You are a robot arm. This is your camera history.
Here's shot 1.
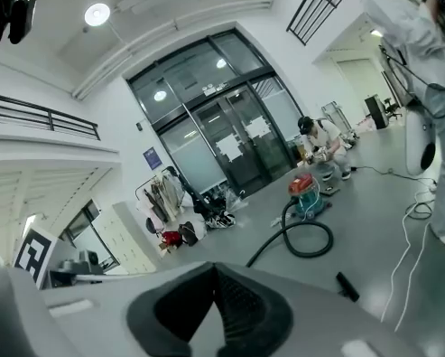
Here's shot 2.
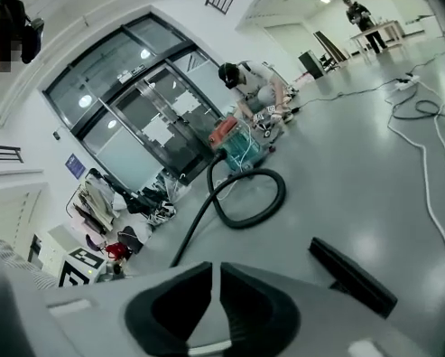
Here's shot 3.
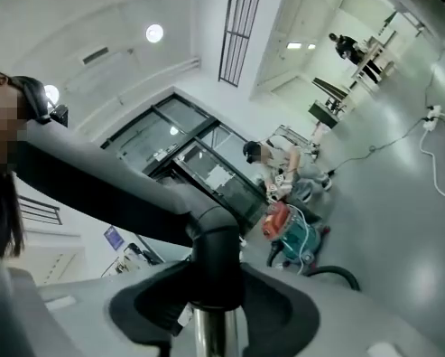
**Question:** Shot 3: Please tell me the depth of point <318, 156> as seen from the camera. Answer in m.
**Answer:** 2.55

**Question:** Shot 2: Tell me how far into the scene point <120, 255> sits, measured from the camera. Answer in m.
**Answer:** 1.83

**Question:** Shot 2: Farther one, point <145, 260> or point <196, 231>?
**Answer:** point <145, 260>

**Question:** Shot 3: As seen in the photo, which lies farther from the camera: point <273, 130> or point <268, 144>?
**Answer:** point <273, 130>

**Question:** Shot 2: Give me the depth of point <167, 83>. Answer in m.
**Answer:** 2.71

